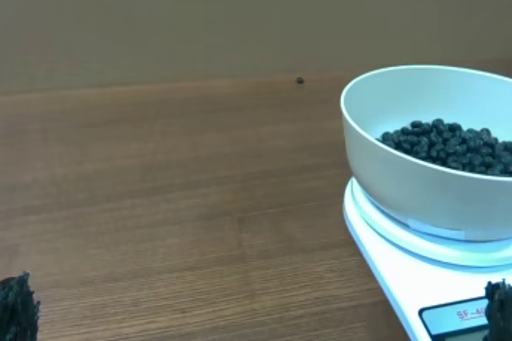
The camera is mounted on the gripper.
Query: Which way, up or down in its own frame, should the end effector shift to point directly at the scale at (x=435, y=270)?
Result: down
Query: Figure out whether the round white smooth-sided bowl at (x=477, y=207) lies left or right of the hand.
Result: right
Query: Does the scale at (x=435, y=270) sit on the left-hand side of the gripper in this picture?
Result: nope
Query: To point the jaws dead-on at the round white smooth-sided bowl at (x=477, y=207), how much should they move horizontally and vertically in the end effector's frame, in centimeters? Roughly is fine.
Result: 11 cm to the right, 8 cm down
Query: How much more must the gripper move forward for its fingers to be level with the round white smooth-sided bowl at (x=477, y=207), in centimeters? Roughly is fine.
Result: 15 cm
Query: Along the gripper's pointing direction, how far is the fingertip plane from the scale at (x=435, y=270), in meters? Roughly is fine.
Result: 0.17 m
